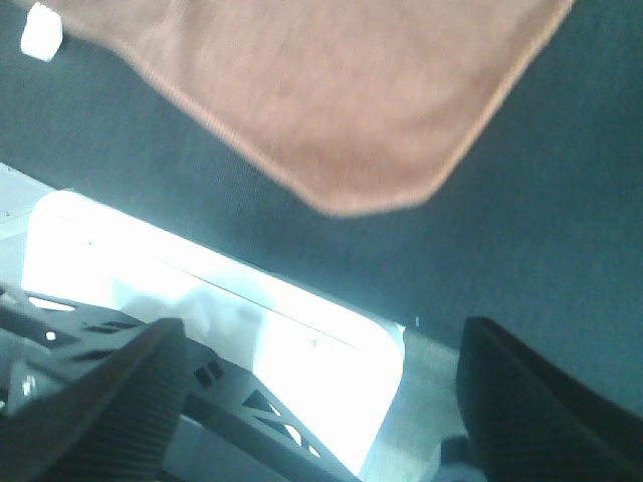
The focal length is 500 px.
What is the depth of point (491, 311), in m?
0.305
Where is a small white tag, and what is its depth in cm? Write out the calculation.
Pixel: (41, 40)
Edge pixels: (25, 26), (62, 38)
Size in pixels = √((62 − 25)² + (38 − 26)²) = 39 px
Actual size ≈ 2.6 cm
Distance from the camera = focal length × actual size ÷ size in pixels = 500 × 2.6 ÷ 39 = 33.3 cm
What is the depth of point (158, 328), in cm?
10.8
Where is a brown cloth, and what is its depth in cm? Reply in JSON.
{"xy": [356, 100], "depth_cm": 28.6}
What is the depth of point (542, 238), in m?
0.286
